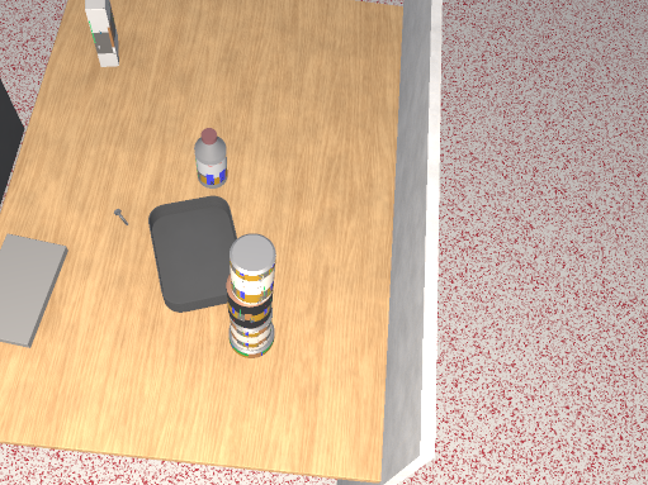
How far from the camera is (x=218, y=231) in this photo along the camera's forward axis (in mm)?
1438

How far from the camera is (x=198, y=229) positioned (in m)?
1.435

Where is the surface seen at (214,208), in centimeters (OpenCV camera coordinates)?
(-22.2, -7.0, 146.0)

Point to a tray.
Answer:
[193, 251]

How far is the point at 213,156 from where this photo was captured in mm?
1386

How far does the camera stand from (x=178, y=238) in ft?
4.666

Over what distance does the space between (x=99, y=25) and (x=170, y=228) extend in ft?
1.478

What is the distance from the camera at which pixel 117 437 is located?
4.085 ft

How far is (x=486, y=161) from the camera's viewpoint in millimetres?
2507

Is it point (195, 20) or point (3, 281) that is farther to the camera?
point (195, 20)

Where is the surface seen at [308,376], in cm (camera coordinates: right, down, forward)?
(-2.8, 25.0, 132.6)

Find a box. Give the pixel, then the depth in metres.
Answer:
(102, 22), 1.473 metres

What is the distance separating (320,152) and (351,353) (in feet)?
1.485

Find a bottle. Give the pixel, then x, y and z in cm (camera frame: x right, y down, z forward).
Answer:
(211, 160), at (-21.9, -15.9, 138.9)

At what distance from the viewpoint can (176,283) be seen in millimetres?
1380

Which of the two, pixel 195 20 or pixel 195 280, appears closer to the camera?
pixel 195 280

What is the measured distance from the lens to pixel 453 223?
93.88 inches

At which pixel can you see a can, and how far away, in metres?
(252, 269), 1.001 metres

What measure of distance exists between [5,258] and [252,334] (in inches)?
20.25

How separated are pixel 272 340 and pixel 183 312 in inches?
7.19
